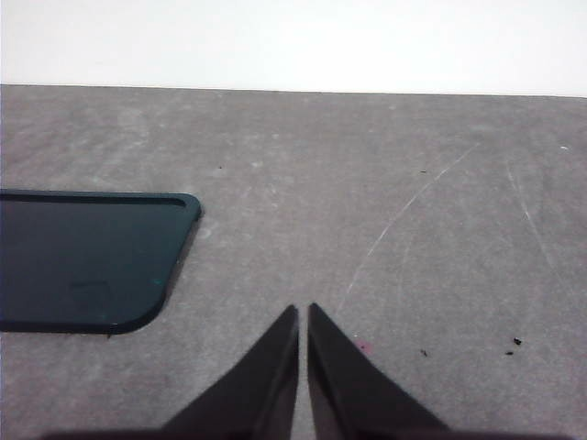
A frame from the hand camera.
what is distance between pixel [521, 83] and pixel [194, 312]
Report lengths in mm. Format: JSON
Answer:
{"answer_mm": 637}
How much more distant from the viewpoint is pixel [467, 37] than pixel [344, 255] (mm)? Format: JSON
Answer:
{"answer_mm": 297}
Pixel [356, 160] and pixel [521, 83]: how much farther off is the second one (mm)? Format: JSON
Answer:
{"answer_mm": 186}
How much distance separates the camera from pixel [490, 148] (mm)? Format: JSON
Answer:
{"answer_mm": 515}
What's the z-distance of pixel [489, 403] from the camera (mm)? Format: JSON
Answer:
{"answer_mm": 226}
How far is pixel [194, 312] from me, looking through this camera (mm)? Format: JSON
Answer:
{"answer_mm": 278}
